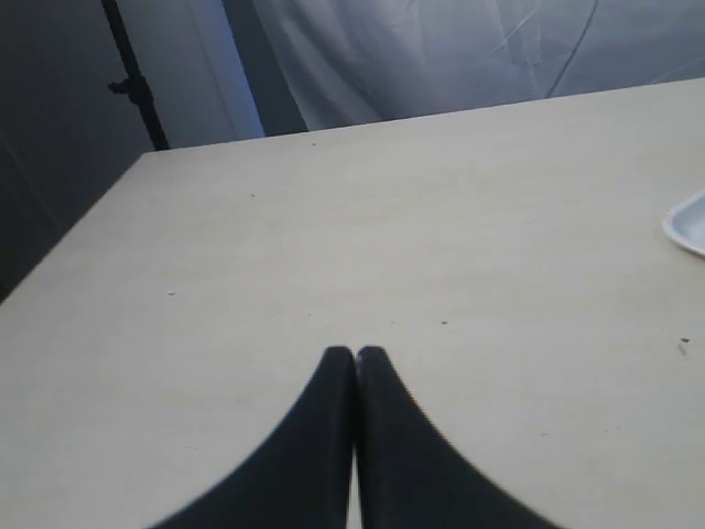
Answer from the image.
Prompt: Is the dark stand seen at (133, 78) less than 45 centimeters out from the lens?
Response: nope

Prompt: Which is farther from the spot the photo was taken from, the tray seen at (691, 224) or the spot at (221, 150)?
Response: the spot at (221, 150)

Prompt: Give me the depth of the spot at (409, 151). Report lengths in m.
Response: about 0.597 meters

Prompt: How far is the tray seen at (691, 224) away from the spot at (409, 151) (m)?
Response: about 0.284 meters

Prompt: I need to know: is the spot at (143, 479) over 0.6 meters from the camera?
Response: nope

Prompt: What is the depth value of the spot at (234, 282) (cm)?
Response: about 45.5 centimeters

